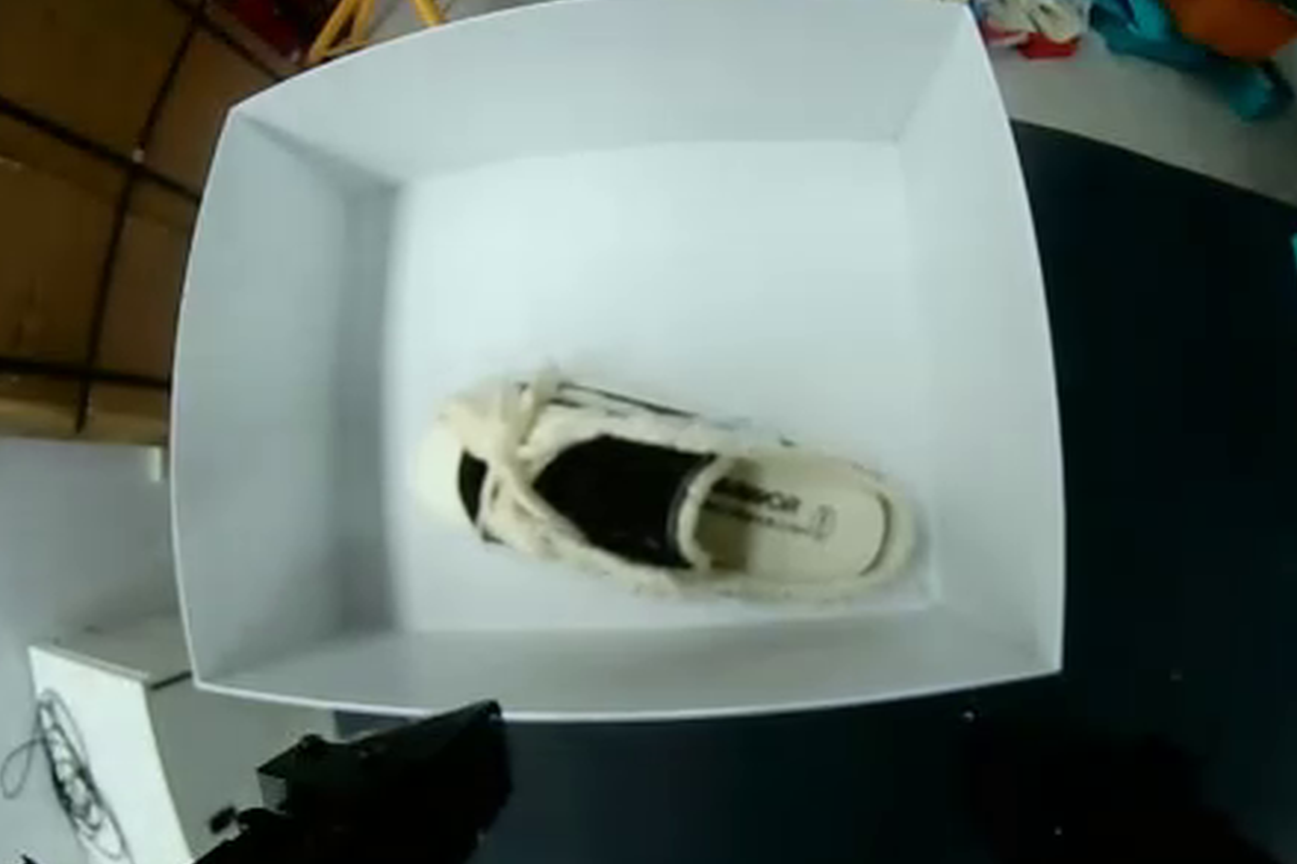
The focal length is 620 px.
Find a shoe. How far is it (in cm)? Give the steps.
Pixel: (635, 493)
Edges: (640, 587), (691, 414)
Size in pixels = √((691 - 640)² + (587 - 414)²) = 180 px
Actual size ≈ 8.0 cm
Distance from the camera = focal length · actual size / size in pixels = 620 · 8.0 / 180 = 27.6 cm
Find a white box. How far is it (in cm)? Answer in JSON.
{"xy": [714, 199], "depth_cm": 33.9}
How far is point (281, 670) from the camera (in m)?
0.24
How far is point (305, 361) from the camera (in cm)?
30.2
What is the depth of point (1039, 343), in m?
0.21
